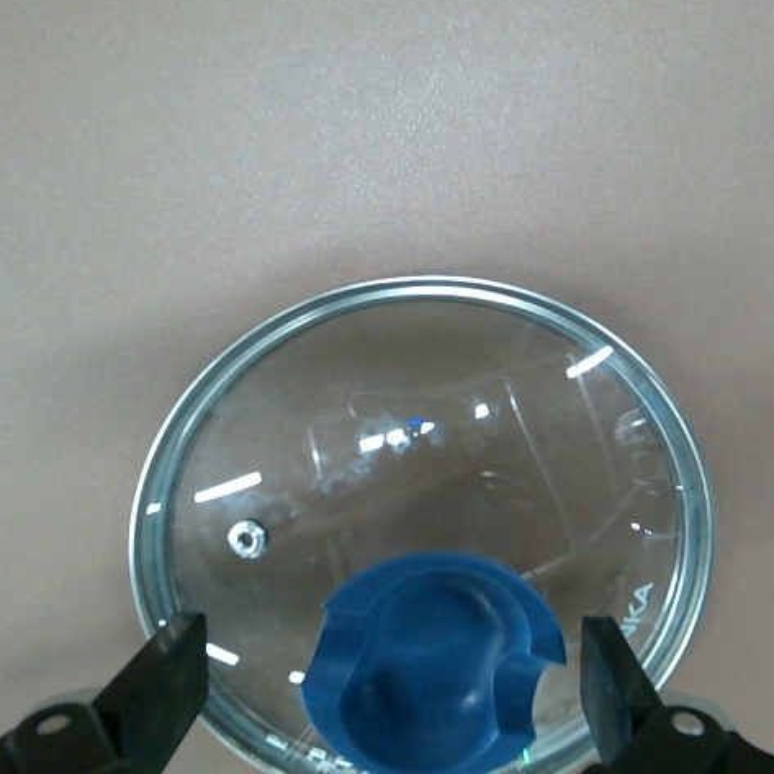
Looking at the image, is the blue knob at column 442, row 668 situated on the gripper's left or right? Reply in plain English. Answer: The blue knob at column 442, row 668 is positioned to the gripper's right.
